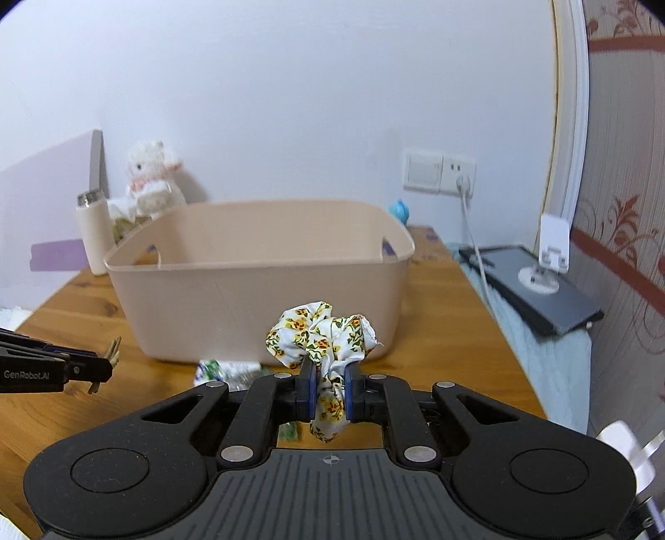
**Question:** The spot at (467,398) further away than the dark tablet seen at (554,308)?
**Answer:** nope

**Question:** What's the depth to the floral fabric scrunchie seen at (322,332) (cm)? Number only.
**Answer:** 13.9

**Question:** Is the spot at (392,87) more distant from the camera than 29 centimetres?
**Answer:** yep

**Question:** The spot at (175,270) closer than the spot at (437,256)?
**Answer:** yep

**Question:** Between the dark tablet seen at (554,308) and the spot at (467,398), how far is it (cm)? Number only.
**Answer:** 53.8

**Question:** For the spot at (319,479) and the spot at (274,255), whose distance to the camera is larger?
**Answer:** spot at (274,255)

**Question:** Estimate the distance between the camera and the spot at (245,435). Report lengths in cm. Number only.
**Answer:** 6.4

